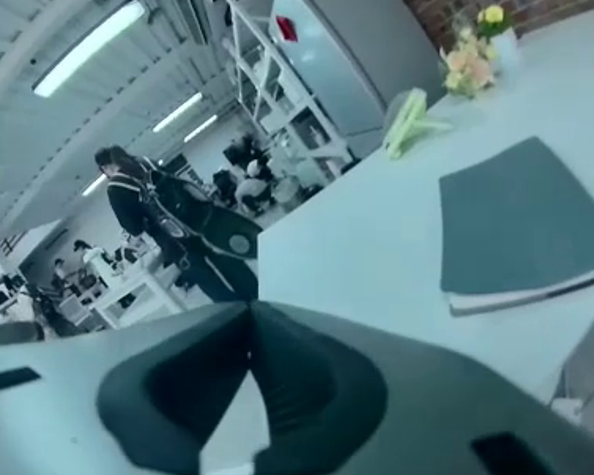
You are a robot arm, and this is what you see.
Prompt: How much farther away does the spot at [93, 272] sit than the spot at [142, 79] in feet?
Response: 3 feet

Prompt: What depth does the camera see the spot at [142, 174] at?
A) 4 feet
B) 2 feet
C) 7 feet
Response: A

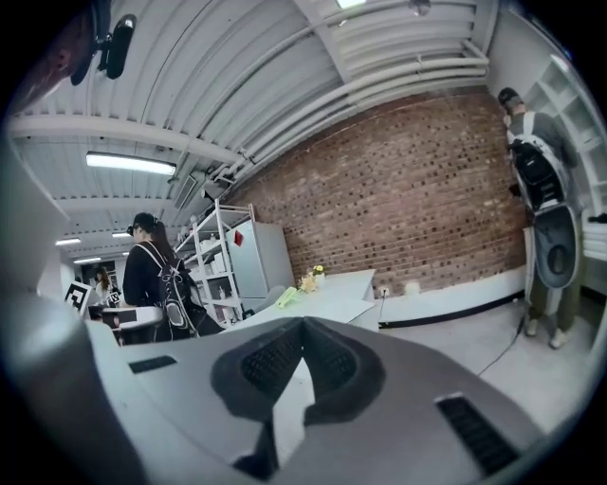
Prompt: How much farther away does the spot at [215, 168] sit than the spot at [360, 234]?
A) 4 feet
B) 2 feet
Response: B

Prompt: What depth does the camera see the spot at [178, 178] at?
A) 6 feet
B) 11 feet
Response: A

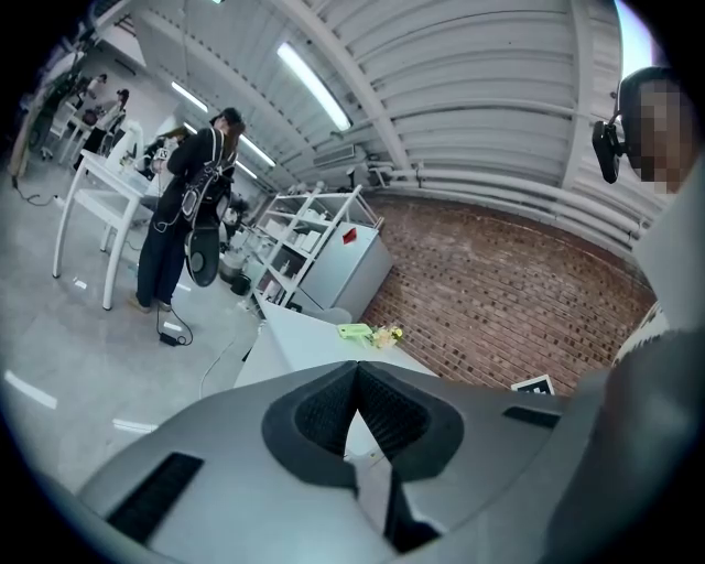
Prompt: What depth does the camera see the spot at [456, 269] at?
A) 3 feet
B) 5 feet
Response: B

